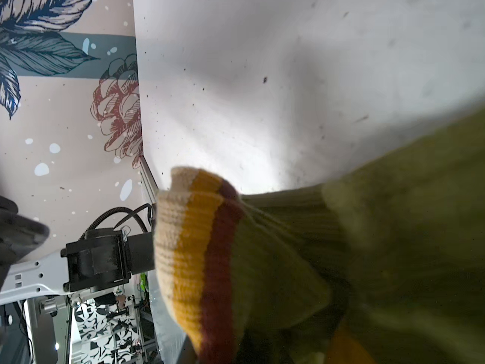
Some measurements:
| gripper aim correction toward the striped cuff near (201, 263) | left by 0.3 cm, up by 3.7 cm |
